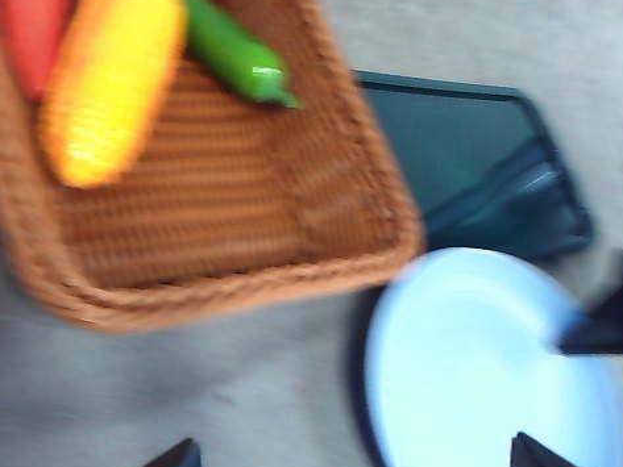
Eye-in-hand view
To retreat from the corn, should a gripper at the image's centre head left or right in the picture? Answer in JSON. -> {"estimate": "right"}
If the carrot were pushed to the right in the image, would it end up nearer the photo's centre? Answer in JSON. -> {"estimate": "yes"}
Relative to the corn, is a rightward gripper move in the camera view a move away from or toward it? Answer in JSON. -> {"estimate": "away from"}
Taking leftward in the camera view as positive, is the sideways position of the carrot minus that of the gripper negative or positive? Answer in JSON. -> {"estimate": "positive"}
